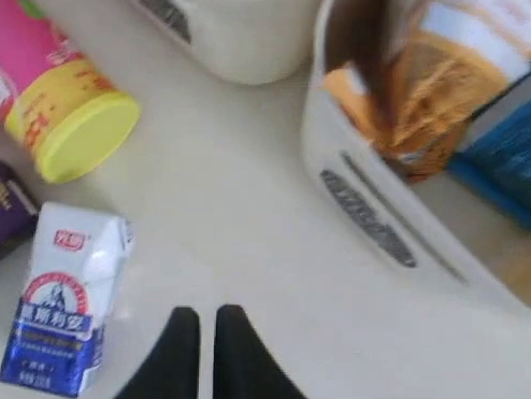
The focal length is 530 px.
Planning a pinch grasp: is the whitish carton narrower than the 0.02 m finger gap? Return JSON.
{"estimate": false}
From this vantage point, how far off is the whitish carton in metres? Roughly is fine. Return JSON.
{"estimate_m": 0.28}
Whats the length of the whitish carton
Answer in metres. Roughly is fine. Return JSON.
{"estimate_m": 0.10}
